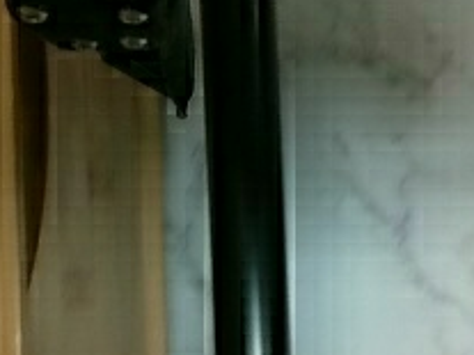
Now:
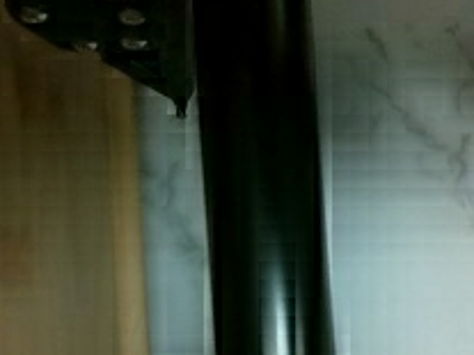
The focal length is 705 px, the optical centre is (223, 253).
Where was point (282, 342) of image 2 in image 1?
[258, 342]
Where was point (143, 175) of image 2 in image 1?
[166, 228]
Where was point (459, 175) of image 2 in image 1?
[400, 236]
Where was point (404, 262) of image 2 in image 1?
[358, 299]
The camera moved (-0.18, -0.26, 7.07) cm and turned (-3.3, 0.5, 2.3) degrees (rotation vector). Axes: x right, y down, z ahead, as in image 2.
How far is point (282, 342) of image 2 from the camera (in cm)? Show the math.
Same point in image 1: (258, 342)
Lens distortion: small
With the camera's turn undone = (258, 342) rotated by (3.3, -0.5, -2.3) degrees = (254, 300)
Shift in y = 300 - 342 = -42 px
Pixels from centre = 300 - 253 = 47 px
Depth = (focal length * move down - pixels from centre * move ahead) / shift = (705 * (-0.26) - 47 * 7.07) / (-42) = (-183.3 - 332.29) / (-42) = -515.59 / (-42) = 12.3 cm
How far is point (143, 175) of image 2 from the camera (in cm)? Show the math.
Same point in image 1: (166, 228)
Lens distortion: small
With the camera's turn undone = (166, 228) rotated by (3.3, -0.5, -2.3) degrees = (158, 190)
Shift in x = 158 - 143 = 15 px
Pixels from centre = 158 - 223 = -65 px
Depth = (focal length * move right - pixels from centre * move ahead) / shift = (705 * (-0.18) - (-65) * 7.07) / 15 = (-126.9 - (-459.55)) / 15 = 332.65 / 15 = 22.2 cm
